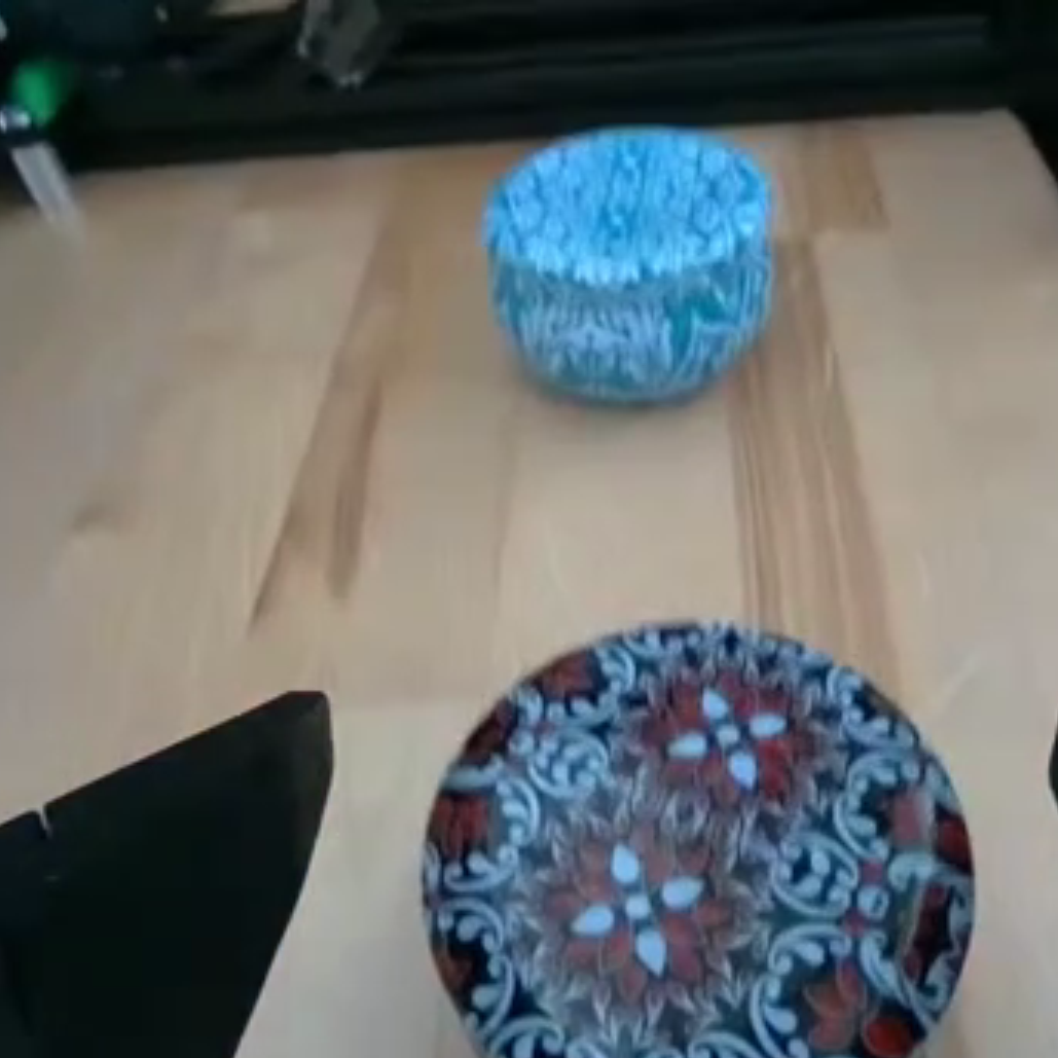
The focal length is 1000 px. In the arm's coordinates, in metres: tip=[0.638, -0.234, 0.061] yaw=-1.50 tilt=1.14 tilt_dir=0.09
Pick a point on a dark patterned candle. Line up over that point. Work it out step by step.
Dark patterned candle: at (698, 855)
Going straight down, the gripper lands at: (686, 770)
Error right in the image ≈ 0.000 m
Error up in the image ≈ -0.010 m
Image right, in the arm's axes = (cos(yaw), sin(yaw)) = (cos(-1.50), sin(-1.50)) = (0.071, -0.997)
Image up, in the arm's axes = (-sin(yaw), cos(yaw)) = (0.997, 0.071)
Move = error right × image right + error up × image up = 0.000 × (0.071, -0.997) + (-0.010) × (0.997, 0.071) = (-0.010, -0.001) m
Target = tip + move = (0.638, -0.234) + (-0.010, -0.001) = (0.628, -0.235) m
Length of the move = √((-0.010)² + (-0.001)²) = 0.010 m
Lined up before moving (within 0.02 m)? 0.010 < 0.02, so yes
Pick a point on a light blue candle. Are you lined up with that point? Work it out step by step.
Light blue candle: at (633, 260)
Going straight down, the gripper lands at: (686, 770)
Error right in the image ≈ -0.003 m
Error up in the image ≈ 0.119 m
Image right, in the arm's axes = (cos(yaw), sin(yaw)) = (cos(-1.50), sin(-1.50)) = (0.071, -0.997)
Image up, in the arm's axes = (-sin(yaw), cos(yaw)) = (0.997, 0.071)
Move = error right × image right + error up × image up = -0.003 × (0.071, -0.997) + 0.119 × (0.997, 0.071) = (0.118, 0.011) m
Target = tip + move = (0.638, -0.234) + (0.118, 0.011) = (0.756, -0.223) m
Length of the move = √(0.118² + 0.011²) = 0.119 m
Lined up (within 0.02 m)? 0.119 ≥ 0.02, so no
